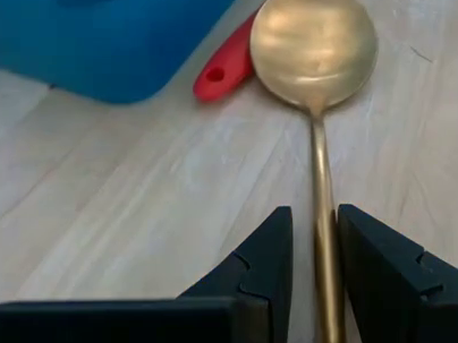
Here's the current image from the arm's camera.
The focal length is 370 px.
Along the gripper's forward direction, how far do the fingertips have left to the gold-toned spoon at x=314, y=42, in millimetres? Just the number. 49
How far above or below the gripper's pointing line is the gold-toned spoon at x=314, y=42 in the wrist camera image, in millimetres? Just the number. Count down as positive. -48
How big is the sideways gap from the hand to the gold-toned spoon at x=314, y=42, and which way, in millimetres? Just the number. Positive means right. +4
